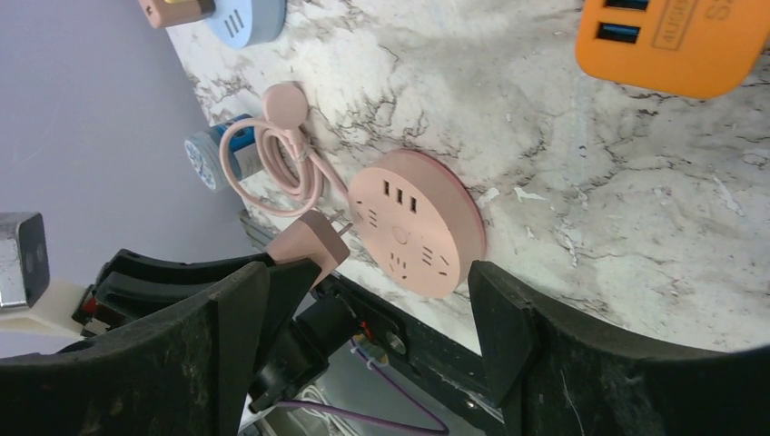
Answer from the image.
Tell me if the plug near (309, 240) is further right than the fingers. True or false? False.
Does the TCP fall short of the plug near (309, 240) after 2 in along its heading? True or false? True.
